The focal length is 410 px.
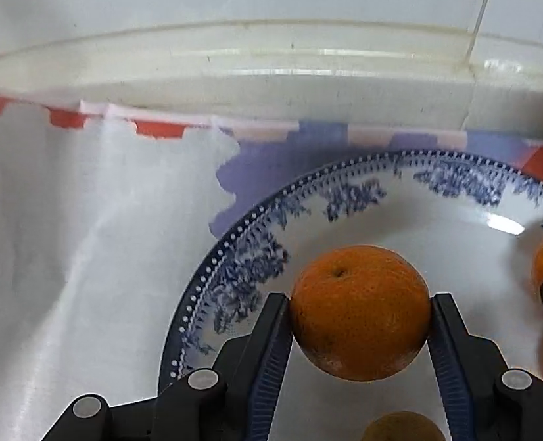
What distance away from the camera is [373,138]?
19.2 centimetres

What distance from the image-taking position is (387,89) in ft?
0.585

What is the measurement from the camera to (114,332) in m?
0.165

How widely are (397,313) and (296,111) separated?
0.124 m

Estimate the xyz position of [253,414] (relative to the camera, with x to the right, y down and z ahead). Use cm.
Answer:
(-0.5, 4.0, 7.8)

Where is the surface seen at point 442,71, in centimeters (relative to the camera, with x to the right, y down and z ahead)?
(7.9, -7.1, 17.1)

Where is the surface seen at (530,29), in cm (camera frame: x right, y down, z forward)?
(12.1, -9.4, 14.9)

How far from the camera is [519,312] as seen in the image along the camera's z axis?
0.144 metres

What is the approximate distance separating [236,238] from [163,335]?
5.2 cm

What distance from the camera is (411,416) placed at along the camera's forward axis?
0.114 meters

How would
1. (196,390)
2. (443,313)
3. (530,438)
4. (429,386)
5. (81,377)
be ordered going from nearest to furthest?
1. (530,438)
2. (196,390)
3. (443,313)
4. (429,386)
5. (81,377)

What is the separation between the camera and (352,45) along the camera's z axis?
0.173m

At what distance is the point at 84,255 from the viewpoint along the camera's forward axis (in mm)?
185

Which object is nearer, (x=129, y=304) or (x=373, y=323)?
(x=373, y=323)

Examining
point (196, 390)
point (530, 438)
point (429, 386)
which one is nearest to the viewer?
point (530, 438)

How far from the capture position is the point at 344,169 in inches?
7.12

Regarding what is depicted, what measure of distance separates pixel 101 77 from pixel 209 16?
0.217ft

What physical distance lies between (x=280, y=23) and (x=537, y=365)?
188 mm

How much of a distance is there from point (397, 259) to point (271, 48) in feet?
0.392

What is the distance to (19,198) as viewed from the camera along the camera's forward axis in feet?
0.494

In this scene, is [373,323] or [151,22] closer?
[373,323]

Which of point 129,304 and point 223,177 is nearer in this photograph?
point 129,304

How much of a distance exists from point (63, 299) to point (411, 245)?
166 mm
